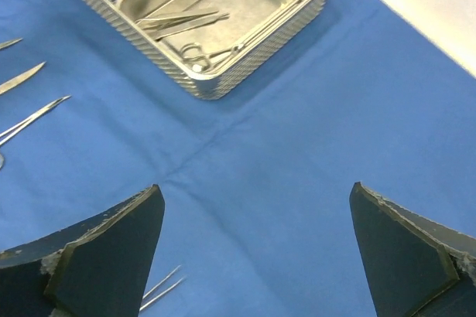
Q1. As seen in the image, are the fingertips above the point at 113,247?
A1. yes

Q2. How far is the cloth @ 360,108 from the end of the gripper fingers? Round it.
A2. ~32 cm

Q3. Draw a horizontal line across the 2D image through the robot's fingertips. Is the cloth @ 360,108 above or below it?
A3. above

